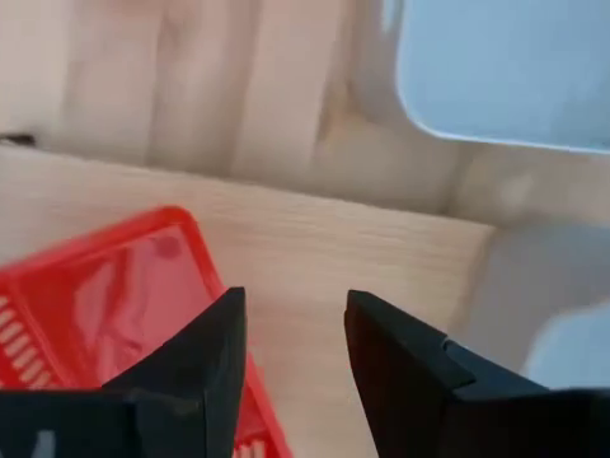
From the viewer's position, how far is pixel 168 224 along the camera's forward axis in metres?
0.187

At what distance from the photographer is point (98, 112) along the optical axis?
0.211 meters

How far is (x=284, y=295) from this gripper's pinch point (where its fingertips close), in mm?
100

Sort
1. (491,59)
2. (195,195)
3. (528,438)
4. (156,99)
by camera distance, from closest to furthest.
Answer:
(528,438) < (195,195) < (156,99) < (491,59)

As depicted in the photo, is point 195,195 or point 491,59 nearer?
point 195,195

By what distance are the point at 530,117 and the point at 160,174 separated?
0.714 ft

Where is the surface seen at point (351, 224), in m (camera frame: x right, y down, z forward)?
(0.022, -0.002, 0.206)

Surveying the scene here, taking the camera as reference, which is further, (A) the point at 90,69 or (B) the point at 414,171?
(B) the point at 414,171

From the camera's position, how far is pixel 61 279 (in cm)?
18.1

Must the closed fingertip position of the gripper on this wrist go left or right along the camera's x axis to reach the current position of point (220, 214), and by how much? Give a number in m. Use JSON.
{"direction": "left", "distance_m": 0.039}

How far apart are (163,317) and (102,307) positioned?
2.9cm

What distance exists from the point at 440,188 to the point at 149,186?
17.1 cm

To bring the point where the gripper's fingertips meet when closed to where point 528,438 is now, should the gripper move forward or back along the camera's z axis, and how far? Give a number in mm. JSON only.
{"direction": "back", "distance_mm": 62}

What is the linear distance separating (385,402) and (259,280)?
0.128 meters

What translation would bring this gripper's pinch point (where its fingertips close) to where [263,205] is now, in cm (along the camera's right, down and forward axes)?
(-1.9, -3.0, 8.6)

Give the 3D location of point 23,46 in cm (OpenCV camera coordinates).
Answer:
(-14.4, -9.4, 19.6)

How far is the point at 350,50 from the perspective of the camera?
0.229m

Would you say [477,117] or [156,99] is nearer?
[156,99]

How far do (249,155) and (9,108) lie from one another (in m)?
0.130

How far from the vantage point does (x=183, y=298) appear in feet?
0.648

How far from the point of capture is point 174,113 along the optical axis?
21.9cm

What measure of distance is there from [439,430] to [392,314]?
0.028 meters

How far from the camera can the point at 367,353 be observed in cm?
9.0

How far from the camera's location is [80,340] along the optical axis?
0.189 m

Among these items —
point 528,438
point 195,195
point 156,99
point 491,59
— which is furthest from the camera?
point 491,59

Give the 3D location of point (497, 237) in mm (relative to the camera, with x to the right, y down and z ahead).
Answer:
(98, 4, 222)

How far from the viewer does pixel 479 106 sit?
25.1 centimetres
